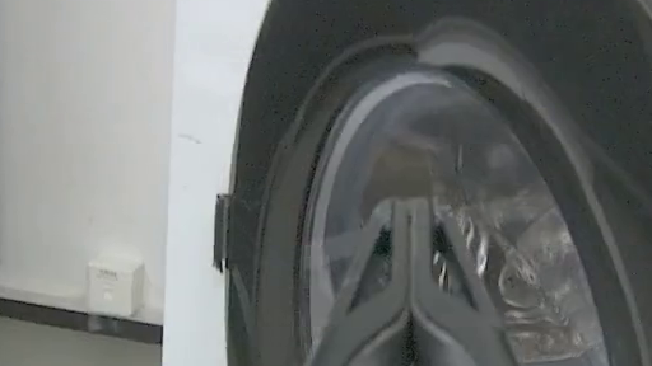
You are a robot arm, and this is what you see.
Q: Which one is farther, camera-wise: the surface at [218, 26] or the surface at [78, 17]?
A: surface at [78, 17]
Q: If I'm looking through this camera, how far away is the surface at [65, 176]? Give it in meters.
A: 1.236
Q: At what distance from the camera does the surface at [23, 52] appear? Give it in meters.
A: 1.195
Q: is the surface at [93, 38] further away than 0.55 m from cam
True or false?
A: true
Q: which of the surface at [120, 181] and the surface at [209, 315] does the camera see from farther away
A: surface at [120, 181]
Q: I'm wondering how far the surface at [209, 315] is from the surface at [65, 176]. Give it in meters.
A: 0.789
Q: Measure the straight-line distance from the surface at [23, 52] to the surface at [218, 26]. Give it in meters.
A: 0.829
